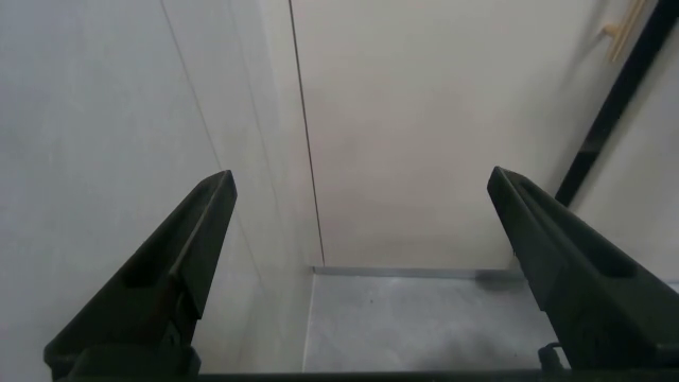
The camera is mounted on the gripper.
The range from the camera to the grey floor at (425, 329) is 71.1 cm.
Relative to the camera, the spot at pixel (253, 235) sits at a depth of 36.7 cm.
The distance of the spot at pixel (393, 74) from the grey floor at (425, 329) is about 51.7 cm.
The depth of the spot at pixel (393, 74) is 44.8 cm.
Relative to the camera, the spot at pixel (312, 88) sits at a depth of 46.2 cm.
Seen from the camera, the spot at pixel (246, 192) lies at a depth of 35.1 cm.
